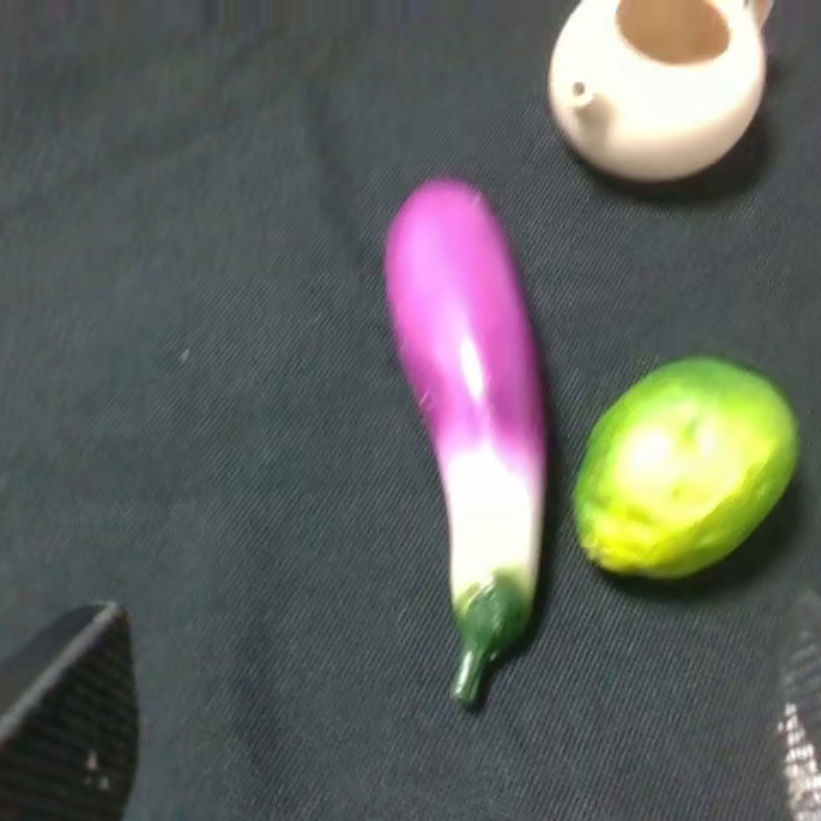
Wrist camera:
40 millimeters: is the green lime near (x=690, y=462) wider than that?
Yes.
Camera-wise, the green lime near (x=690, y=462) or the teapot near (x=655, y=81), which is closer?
green lime
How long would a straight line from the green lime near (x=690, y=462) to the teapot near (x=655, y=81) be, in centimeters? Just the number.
16.5
